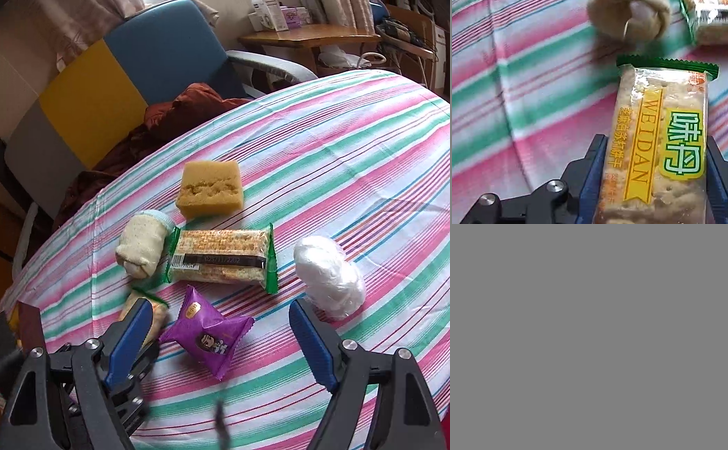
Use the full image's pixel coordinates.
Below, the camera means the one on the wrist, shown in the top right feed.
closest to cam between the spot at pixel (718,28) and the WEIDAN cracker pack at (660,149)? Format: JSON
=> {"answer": "WEIDAN cracker pack at (660,149)"}
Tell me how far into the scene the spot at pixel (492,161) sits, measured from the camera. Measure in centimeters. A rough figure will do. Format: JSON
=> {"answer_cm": 14}
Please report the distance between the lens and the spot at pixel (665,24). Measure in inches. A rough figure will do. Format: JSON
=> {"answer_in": 5}
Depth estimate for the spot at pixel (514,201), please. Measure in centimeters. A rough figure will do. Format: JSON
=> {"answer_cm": 9}
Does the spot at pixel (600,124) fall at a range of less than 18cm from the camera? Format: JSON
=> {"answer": true}
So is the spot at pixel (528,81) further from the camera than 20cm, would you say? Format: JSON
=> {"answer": false}
